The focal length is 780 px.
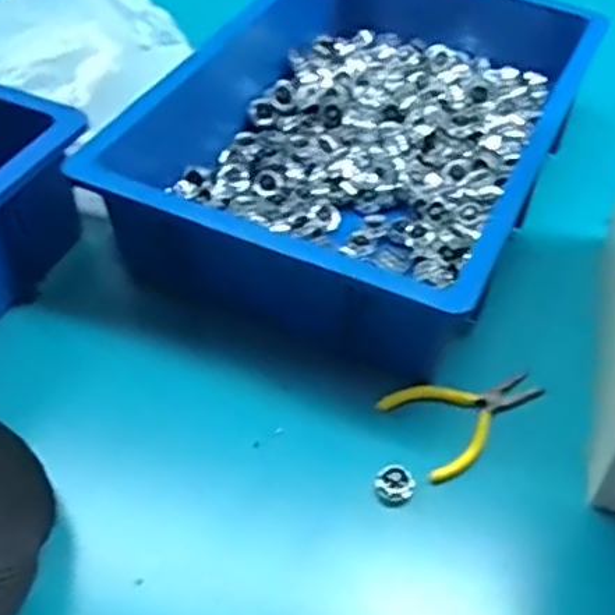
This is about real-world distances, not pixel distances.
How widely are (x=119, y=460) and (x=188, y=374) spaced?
0.082 meters

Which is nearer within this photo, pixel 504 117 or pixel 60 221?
pixel 60 221

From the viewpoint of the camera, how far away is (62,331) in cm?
63.6

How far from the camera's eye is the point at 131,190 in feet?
2.048

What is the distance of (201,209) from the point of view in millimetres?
665

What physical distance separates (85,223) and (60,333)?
115 mm

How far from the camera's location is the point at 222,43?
712 mm

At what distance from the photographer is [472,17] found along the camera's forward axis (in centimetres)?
84.6

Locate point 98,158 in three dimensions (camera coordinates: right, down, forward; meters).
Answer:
(-0.155, -0.111, 0.623)

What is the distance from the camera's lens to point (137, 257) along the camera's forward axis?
636 mm

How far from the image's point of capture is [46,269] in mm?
681

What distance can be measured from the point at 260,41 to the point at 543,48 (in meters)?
0.296

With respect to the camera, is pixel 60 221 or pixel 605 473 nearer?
pixel 605 473

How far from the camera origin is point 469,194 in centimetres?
69.4

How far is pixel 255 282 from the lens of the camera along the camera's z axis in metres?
0.612

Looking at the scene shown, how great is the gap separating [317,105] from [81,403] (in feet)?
1.201

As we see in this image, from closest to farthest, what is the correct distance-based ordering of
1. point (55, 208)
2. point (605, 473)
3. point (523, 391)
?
point (605, 473)
point (523, 391)
point (55, 208)

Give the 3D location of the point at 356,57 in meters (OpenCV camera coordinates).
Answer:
(0.053, -0.260, 0.838)

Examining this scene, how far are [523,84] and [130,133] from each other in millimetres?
398

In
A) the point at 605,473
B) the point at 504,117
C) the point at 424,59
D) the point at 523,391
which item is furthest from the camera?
the point at 424,59

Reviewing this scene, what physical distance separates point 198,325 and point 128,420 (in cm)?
8.9

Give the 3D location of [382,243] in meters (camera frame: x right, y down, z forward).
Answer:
(0.066, -0.055, 0.681)
